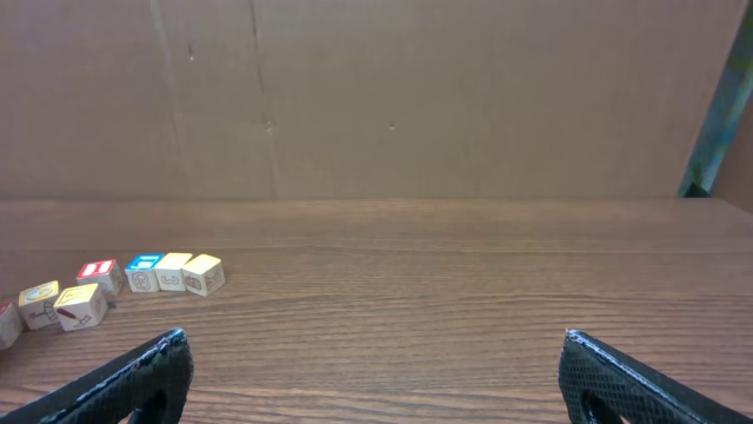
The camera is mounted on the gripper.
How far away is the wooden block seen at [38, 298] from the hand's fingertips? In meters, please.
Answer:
0.415
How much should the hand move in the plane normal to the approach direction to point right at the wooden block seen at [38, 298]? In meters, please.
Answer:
left by 0.319 / down by 0.154
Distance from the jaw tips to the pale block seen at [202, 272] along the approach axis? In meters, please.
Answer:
0.260
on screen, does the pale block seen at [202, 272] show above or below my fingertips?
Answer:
above
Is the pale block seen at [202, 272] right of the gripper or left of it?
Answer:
left
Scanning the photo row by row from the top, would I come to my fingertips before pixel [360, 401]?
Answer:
yes
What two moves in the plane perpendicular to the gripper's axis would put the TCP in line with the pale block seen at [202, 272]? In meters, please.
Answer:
left by 0.179 / down by 0.152
